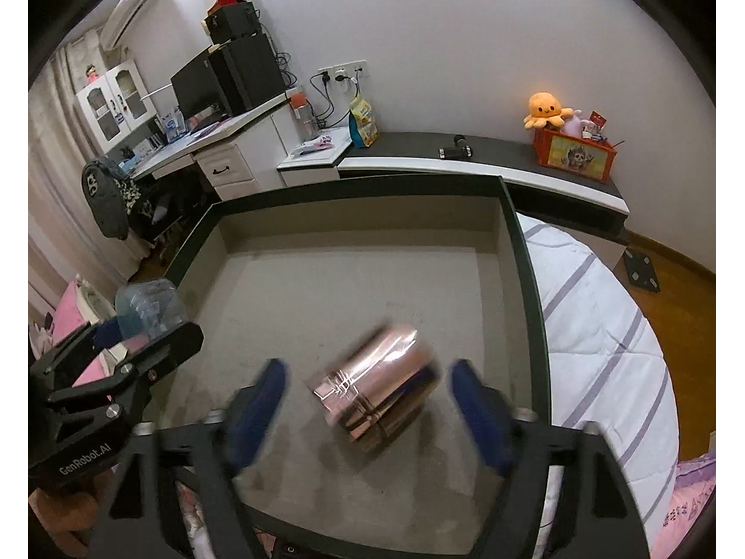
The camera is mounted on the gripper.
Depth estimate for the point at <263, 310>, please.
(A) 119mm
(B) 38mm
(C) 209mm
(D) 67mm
(C) 209mm
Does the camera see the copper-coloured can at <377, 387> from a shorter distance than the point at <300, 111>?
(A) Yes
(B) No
(A) Yes
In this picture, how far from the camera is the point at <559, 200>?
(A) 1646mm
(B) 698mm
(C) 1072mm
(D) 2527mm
(B) 698mm
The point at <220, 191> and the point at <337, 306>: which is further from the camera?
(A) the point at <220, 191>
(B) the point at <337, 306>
(A) the point at <220, 191>
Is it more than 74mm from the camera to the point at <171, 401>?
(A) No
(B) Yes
(B) Yes
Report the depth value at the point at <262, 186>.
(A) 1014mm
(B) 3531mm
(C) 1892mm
(A) 1014mm
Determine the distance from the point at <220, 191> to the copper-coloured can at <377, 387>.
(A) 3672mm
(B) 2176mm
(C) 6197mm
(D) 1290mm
(D) 1290mm
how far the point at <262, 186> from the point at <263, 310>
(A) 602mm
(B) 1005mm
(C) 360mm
(B) 1005mm
